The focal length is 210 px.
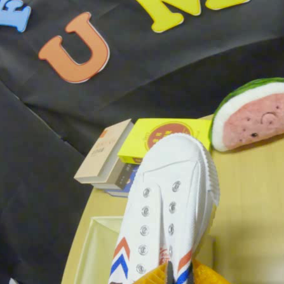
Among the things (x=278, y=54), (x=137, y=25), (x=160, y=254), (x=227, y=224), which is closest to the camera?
(x=160, y=254)

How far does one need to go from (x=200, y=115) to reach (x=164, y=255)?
0.740 meters

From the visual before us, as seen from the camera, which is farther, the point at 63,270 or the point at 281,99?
the point at 63,270

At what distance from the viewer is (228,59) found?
60.8 centimetres

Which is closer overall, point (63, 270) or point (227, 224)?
point (227, 224)

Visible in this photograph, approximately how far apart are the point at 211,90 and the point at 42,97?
81.6 centimetres

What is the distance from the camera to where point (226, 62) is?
61.7 centimetres

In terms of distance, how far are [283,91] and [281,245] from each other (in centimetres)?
37.8

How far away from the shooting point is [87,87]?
875 millimetres

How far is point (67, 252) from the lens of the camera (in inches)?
36.69

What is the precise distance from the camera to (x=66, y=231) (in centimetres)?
97.7

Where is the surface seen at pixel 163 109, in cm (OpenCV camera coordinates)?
(8.4, -15.7, 83.6)

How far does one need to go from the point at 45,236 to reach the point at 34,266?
219 millimetres

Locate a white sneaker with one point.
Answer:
(168,205)

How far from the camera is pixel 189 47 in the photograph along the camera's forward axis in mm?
631

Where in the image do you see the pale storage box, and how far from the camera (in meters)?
[91, 255], 0.320 meters

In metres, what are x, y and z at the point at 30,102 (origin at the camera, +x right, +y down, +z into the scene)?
(-0.624, -0.267, 0.982)

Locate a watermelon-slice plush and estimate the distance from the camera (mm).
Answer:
(267, 112), 398 mm

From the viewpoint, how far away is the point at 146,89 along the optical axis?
0.800 m

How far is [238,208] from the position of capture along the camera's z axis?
36.9 cm
